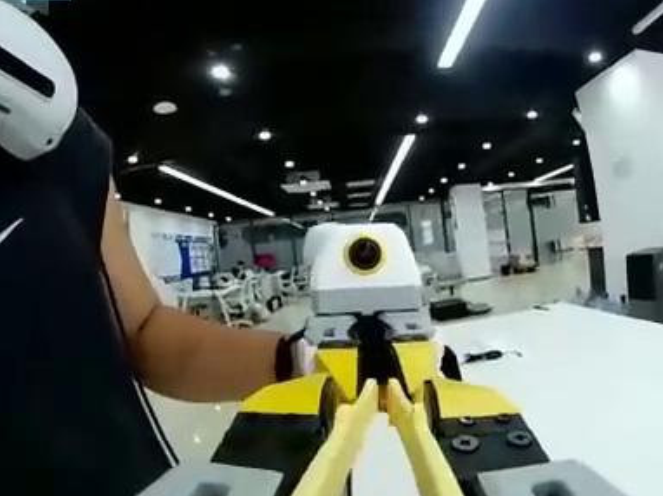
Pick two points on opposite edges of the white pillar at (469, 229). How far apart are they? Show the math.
Real size ≈ 135.7 cm
Edge pixels: (464, 187), (476, 278)
Size in pixels = √((476 - 464)² + (278 - 187)²) = 92 px
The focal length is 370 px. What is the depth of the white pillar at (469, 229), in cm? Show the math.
Distance = focal length × real size / size in pixels = 370 × 135.7 / 92 = 545.7 cm
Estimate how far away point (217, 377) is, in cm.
32.8
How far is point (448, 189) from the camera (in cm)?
548.8
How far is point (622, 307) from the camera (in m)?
2.660
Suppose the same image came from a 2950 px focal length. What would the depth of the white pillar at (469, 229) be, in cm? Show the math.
Distance = focal length × real size / size in pixels = 2950 × 135.7 / 92 = 4351.2 cm
